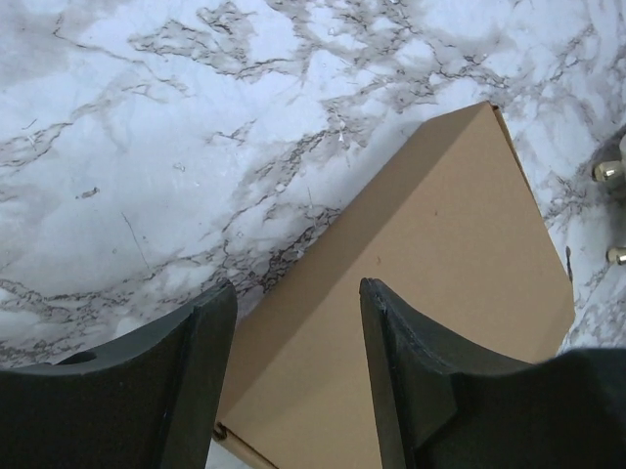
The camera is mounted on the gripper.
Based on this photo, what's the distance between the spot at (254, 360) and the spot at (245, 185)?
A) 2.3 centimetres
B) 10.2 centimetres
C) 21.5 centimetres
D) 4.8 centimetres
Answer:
B
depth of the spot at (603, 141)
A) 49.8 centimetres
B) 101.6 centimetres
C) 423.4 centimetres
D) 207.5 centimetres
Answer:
A
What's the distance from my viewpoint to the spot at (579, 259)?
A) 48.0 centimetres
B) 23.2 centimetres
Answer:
A
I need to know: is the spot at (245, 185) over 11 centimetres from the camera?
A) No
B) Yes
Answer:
B
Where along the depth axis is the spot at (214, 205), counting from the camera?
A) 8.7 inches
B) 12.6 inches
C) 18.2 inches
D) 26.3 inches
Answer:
A
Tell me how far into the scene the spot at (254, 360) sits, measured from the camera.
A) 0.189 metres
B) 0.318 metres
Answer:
A
